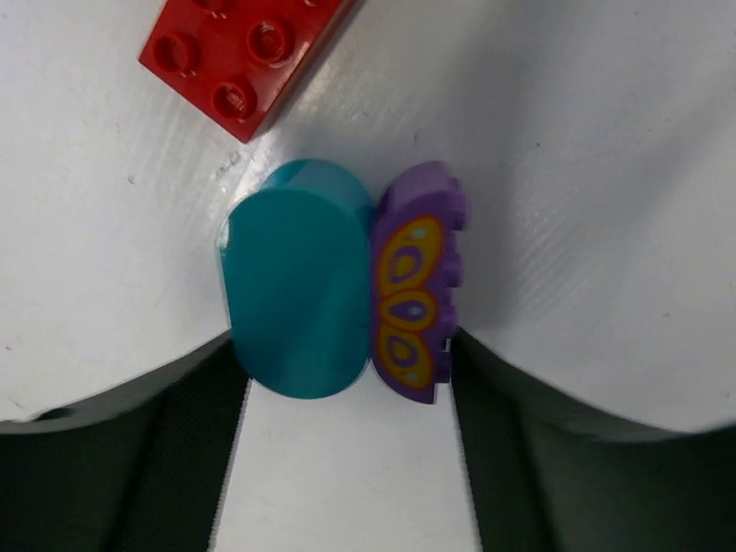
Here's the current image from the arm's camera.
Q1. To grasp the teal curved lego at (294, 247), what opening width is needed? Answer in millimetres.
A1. Probably around 38 millimetres.

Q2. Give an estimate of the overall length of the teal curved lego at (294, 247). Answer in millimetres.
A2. I'd put the teal curved lego at (294, 247) at 68 millimetres.

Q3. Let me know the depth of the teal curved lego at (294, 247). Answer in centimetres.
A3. 11.1 centimetres from the camera.

